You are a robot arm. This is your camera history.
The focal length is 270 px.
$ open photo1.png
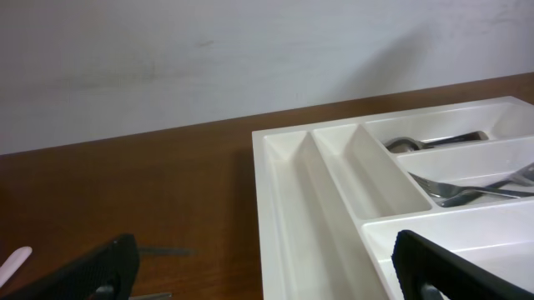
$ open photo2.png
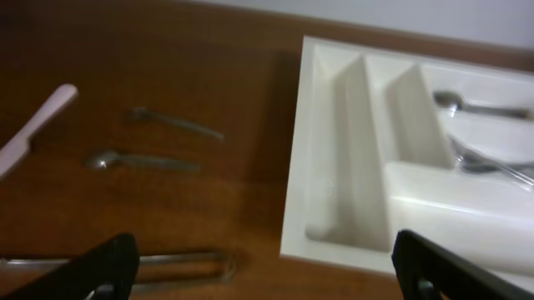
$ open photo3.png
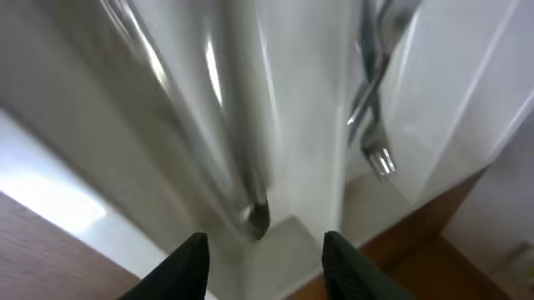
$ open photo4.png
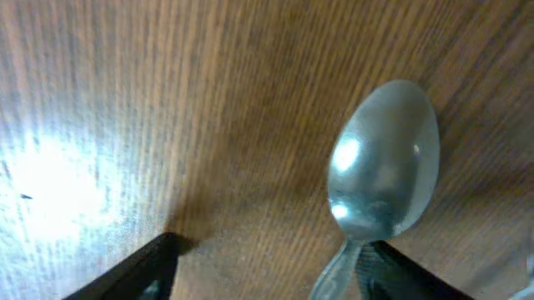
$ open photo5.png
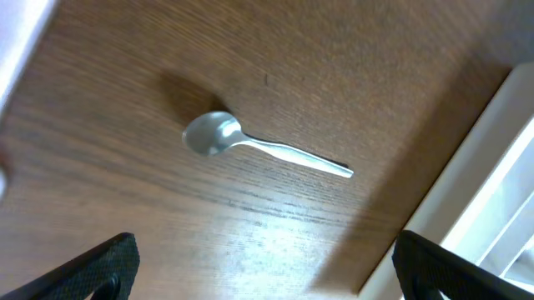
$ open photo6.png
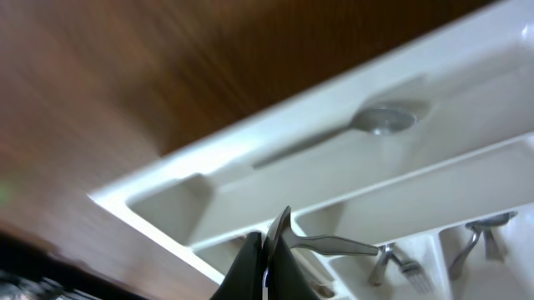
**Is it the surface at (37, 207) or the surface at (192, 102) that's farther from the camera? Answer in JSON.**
{"estimate": "surface at (37, 207)"}

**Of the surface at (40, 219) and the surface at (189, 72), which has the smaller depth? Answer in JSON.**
{"estimate": "surface at (189, 72)"}

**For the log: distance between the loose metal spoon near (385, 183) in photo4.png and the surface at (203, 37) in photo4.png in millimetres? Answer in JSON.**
{"estimate_mm": 63}

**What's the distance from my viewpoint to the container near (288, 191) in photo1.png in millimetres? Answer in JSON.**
{"estimate_mm": 375}

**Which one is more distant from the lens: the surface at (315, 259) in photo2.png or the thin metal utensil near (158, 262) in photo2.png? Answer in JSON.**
{"estimate": "thin metal utensil near (158, 262) in photo2.png"}

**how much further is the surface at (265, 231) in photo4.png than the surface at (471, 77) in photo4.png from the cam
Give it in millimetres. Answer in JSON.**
{"estimate_mm": 23}

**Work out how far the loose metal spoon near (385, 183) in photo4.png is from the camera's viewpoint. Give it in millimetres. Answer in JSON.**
{"estimate_mm": 77}

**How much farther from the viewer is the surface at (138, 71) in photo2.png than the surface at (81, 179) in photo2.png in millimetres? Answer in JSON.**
{"estimate_mm": 116}

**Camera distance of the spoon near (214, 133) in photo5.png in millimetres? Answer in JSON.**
{"estimate_mm": 156}

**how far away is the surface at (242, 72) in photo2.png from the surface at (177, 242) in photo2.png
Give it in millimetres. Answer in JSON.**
{"estimate_mm": 269}

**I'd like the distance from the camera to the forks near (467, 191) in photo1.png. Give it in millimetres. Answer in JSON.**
{"estimate_mm": 331}

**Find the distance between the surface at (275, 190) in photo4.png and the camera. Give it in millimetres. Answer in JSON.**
{"estimate_mm": 88}

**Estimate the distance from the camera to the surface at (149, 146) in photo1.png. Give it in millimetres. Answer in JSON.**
{"estimate_mm": 540}

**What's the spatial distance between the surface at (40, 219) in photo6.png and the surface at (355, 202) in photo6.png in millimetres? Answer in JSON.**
{"estimate_mm": 332}

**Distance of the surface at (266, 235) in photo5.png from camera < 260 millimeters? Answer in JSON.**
{"estimate": true}

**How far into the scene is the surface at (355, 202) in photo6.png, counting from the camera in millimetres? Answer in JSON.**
{"estimate_mm": 263}

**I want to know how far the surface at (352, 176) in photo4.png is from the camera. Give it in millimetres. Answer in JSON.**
{"estimate_mm": 79}

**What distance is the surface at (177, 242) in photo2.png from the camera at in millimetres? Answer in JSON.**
{"estimate_mm": 251}

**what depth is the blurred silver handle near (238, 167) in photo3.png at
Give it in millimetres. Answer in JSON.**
{"estimate_mm": 182}

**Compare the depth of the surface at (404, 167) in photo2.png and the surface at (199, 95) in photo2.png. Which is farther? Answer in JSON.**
{"estimate": "surface at (199, 95) in photo2.png"}

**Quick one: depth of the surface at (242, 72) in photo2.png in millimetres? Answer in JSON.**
{"estimate_mm": 418}

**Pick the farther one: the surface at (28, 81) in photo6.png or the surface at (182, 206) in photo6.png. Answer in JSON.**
{"estimate": "surface at (182, 206) in photo6.png"}

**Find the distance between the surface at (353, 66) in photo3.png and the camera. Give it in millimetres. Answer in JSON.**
{"estimate_mm": 174}

